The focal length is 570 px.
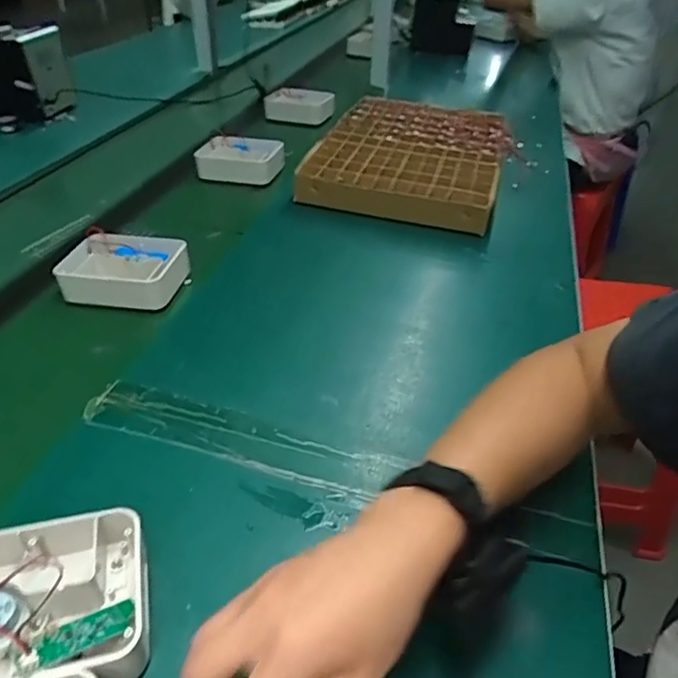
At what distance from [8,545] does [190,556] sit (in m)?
0.117

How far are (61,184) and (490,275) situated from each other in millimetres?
862

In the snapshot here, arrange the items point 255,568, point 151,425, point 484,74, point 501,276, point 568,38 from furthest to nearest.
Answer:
point 484,74, point 568,38, point 501,276, point 151,425, point 255,568

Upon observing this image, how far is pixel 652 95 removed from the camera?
59.75 inches

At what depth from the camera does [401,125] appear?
100.1 centimetres

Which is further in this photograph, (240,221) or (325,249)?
(240,221)

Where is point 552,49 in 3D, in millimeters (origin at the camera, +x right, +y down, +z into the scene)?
(513, -697, 1360)

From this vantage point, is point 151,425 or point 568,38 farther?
point 568,38

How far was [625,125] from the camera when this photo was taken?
1479 millimetres

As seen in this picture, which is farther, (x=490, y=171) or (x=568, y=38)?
(x=568, y=38)

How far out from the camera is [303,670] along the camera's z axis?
0.267 m

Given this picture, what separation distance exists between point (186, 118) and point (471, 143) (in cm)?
58.5

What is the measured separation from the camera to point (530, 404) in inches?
15.52

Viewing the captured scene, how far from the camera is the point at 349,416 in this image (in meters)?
0.519

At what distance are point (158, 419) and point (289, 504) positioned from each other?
0.145 m

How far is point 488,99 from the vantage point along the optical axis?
1.274m

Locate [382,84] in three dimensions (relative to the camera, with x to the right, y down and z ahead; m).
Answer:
(0.111, -0.650, 1.449)

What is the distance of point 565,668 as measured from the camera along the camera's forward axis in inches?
14.33

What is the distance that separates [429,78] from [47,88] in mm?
914

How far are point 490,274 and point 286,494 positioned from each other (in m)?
0.432

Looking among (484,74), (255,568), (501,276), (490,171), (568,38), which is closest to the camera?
(255,568)

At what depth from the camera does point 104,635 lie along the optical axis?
332mm

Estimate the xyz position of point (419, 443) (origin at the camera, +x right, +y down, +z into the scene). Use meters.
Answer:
(0.072, 0.093, 0.507)
